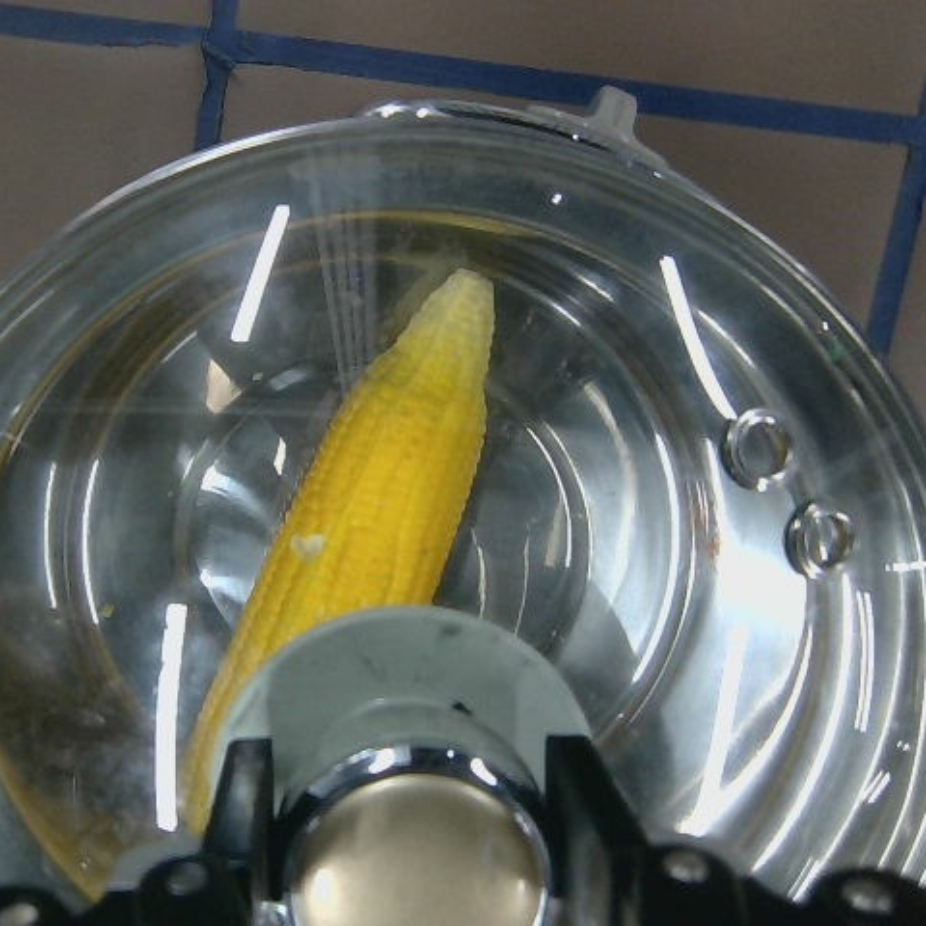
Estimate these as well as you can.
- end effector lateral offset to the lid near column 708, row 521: right: 3.6 in
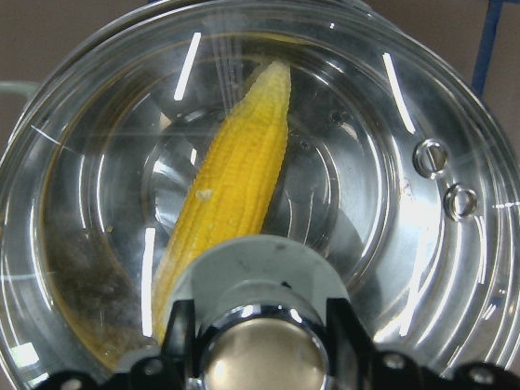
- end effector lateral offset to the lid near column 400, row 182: right: 3.4 in
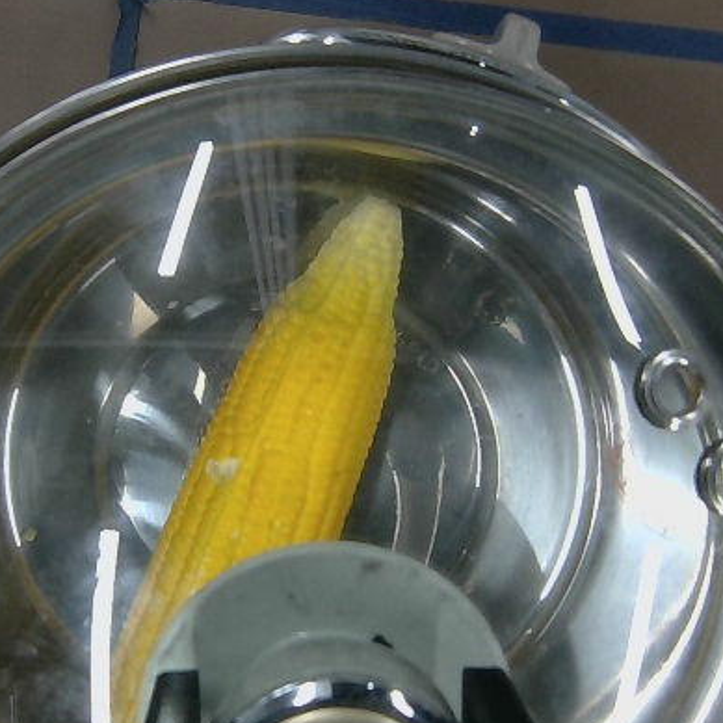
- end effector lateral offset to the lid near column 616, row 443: right: 3.5 in
